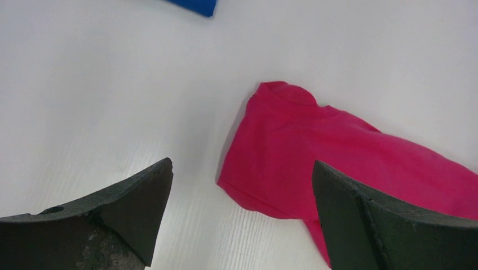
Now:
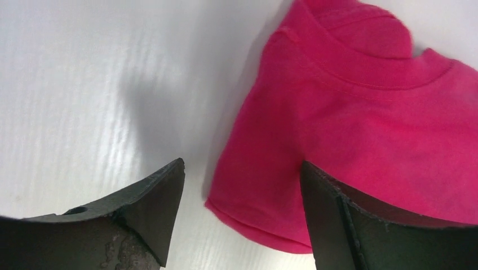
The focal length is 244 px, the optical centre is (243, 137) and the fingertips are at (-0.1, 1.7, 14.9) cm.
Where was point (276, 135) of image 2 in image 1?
[255, 144]
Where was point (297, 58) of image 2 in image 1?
[263, 107]
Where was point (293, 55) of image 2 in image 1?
[260, 104]
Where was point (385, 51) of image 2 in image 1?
[303, 102]
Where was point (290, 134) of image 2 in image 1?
[262, 144]
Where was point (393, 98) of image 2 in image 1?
[312, 122]
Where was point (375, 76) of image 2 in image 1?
[301, 113]
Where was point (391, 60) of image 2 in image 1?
[307, 106]
